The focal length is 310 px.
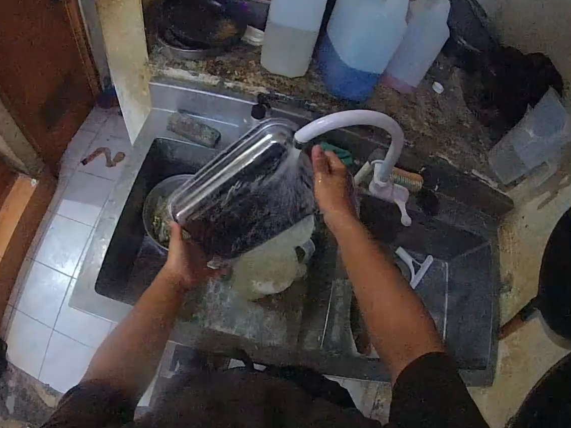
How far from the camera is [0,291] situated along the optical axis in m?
1.029

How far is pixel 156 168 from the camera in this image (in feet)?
2.542

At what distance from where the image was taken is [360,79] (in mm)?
640

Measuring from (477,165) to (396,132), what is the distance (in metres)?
0.502

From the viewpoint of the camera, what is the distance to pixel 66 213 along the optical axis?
139.0 cm

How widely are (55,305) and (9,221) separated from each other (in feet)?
1.687

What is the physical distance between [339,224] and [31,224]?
162.2 centimetres

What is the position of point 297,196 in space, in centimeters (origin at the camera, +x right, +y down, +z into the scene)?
(2.2, -3.0, 53.4)

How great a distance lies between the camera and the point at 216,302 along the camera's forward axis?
821mm

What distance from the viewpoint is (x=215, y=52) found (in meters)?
0.666

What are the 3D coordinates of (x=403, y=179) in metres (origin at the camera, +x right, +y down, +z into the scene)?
(0.333, -0.097, 0.818)

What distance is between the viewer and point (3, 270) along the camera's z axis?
1.050 m

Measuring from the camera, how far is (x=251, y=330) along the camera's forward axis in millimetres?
817

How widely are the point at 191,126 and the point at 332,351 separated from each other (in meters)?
0.645

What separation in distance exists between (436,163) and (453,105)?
247 mm

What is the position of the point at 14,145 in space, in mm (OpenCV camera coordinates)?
(-1386, -391, 1121)

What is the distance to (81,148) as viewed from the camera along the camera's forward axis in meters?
1.495
